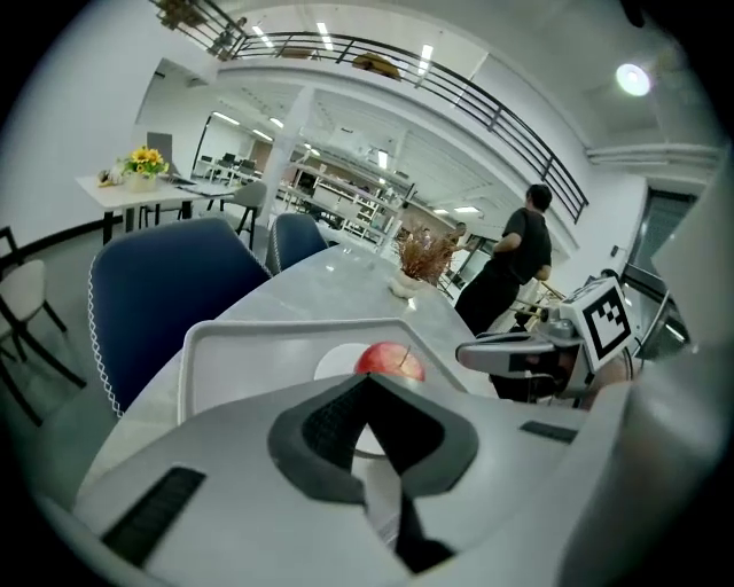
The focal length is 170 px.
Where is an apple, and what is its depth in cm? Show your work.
Location: (390, 360)
Endpoints: (360, 355), (421, 363)
Span in pixels = √((421 - 360)² + (363 - 355)²) = 62 px
True span ≈ 6.8 cm
Depth = focal length · true span / span in pixels = 170 · 6.8 / 62 = 18.6 cm
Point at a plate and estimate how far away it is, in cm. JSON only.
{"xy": [330, 365], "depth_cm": 22.5}
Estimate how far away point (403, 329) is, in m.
0.384
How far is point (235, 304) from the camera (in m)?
0.245
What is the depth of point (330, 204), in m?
2.348
